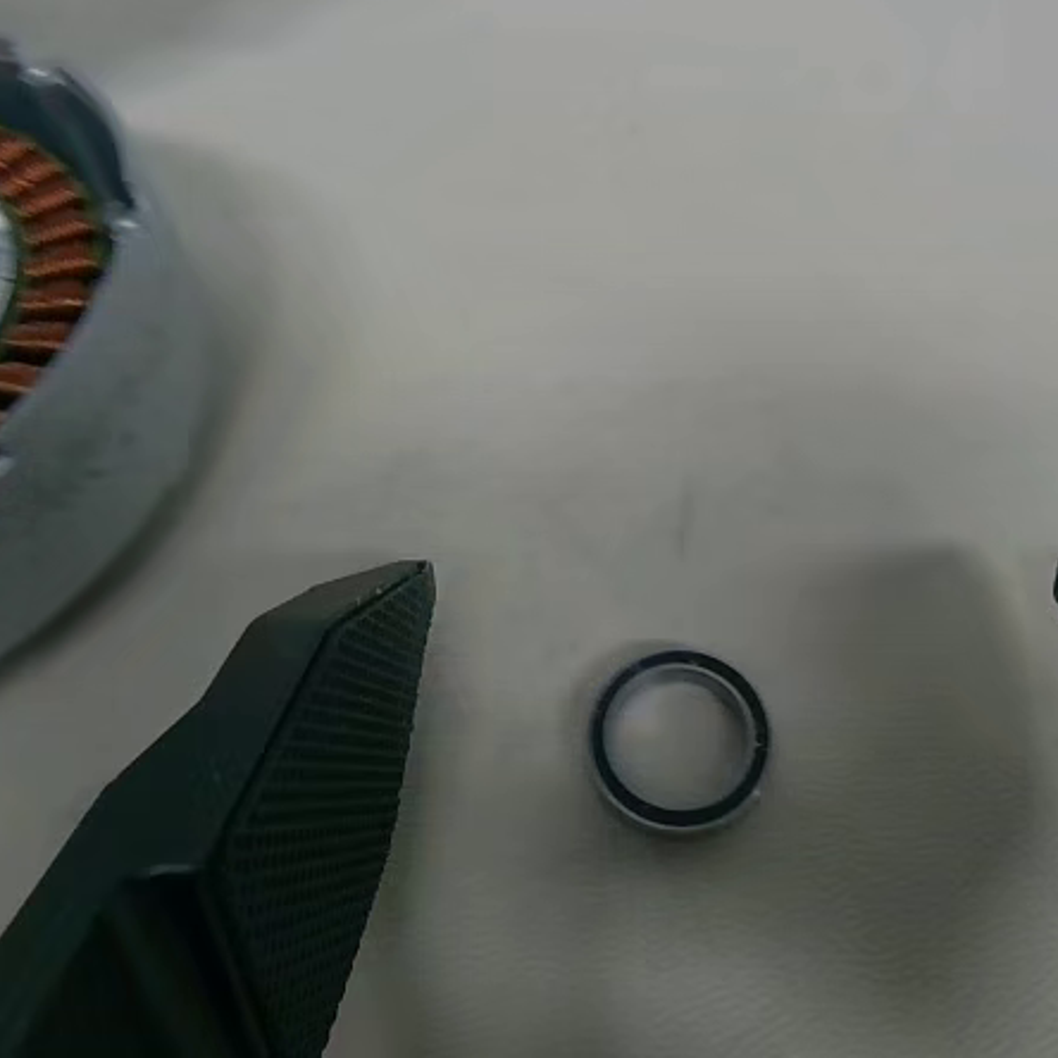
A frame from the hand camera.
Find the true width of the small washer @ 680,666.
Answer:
1.9 cm.
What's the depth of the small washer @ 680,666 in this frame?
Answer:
10.3 cm.
